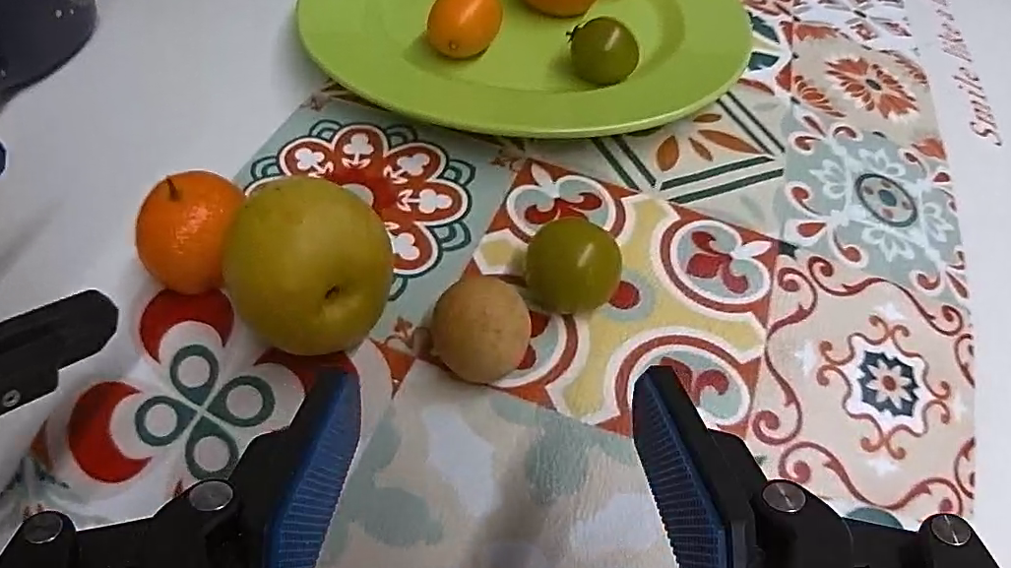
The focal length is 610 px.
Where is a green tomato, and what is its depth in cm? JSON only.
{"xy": [572, 259], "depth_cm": 17.4}
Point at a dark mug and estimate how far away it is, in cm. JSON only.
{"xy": [20, 15], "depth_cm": 23.5}
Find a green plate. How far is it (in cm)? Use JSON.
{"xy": [364, 1], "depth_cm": 28.5}
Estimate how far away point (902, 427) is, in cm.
15.9
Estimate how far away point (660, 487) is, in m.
0.102
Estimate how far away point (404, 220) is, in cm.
21.0
